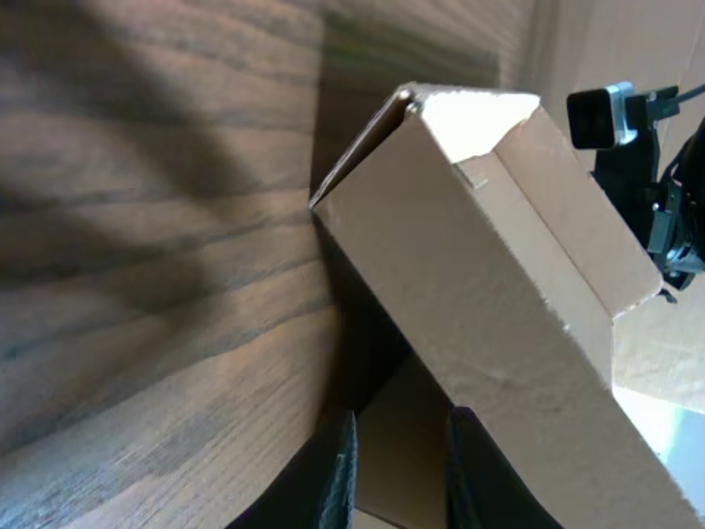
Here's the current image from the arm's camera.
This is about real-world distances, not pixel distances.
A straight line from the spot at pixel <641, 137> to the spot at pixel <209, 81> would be 31.2 centimetres long.
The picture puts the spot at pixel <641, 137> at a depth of 30.4 centimetres.
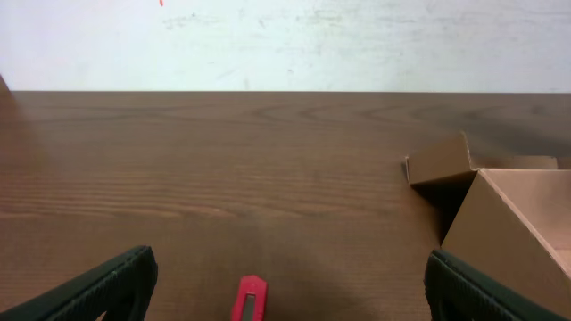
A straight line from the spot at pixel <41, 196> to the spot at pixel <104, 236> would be 12.2 centimetres long.
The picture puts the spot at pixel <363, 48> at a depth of 54.5 centimetres.
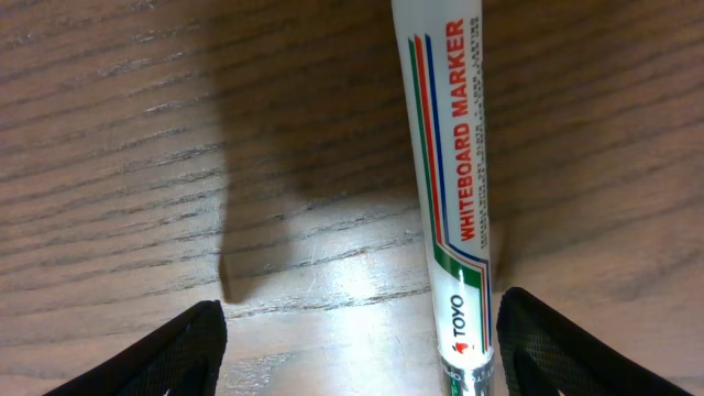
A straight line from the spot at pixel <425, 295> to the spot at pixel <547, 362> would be 3.9 centimetres long.
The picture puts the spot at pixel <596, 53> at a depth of 7.7 centimetres.
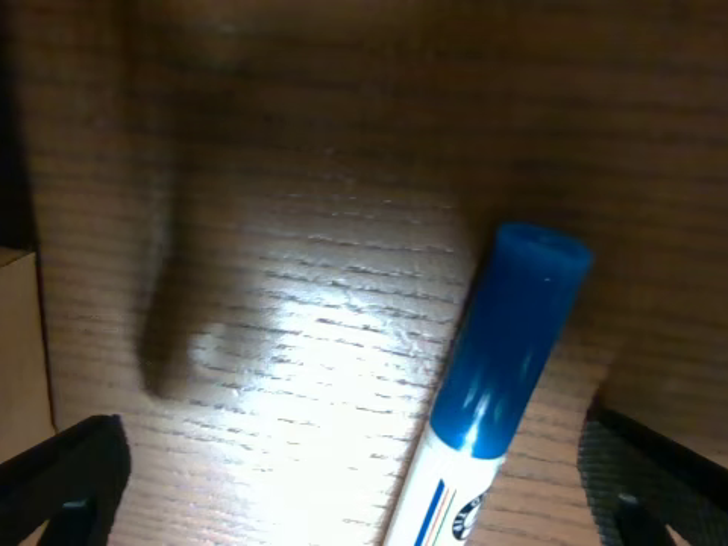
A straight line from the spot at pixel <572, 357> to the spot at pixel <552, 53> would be 5.3 centimetres long.
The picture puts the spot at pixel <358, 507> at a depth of 11.3 centimetres.
